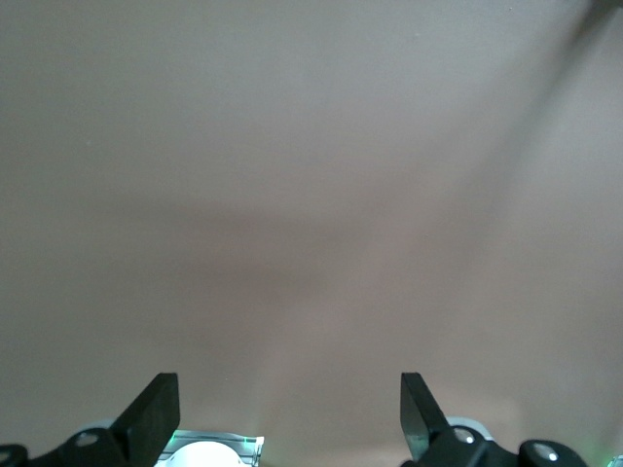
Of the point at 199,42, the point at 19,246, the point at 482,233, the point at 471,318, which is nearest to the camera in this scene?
the point at 199,42

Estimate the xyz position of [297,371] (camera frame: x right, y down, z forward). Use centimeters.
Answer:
(-3.2, 24.6, 69.5)

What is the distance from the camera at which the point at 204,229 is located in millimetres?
603

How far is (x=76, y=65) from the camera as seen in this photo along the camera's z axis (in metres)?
0.519

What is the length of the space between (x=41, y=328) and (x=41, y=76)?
38.8 cm

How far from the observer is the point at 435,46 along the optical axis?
1.887 ft

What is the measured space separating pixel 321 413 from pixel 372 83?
60.1cm

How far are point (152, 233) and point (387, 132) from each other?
0.407m

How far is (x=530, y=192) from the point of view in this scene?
661mm

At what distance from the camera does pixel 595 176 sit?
0.670 metres

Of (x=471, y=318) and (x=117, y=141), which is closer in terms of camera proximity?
(x=117, y=141)

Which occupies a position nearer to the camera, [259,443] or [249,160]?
[249,160]

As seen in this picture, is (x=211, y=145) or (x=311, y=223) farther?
(x=311, y=223)

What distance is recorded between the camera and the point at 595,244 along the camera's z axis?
2.324ft

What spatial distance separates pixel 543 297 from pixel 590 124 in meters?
0.323

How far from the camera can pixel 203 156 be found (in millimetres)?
574

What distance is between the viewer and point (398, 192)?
2.066 ft

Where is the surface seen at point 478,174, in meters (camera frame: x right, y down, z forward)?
(0.279, -0.108, 0.640)

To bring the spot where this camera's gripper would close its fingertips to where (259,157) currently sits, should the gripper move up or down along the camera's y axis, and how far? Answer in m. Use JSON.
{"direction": "up", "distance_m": 0.187}

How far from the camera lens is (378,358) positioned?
711mm

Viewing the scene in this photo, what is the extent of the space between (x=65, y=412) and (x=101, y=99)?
0.534 metres

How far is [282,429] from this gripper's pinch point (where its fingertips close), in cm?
64.3

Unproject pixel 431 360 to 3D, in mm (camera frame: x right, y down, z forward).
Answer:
(227, 238, 728)

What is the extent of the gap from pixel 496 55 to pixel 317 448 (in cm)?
77.8

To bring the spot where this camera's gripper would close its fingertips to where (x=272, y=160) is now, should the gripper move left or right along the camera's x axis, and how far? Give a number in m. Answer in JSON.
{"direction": "left", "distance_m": 0.056}

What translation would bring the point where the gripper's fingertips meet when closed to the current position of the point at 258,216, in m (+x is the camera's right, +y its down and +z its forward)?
(-0.080, -0.096, 0.445)

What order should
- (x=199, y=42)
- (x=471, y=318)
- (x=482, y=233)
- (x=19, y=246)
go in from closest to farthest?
(x=199, y=42)
(x=19, y=246)
(x=482, y=233)
(x=471, y=318)
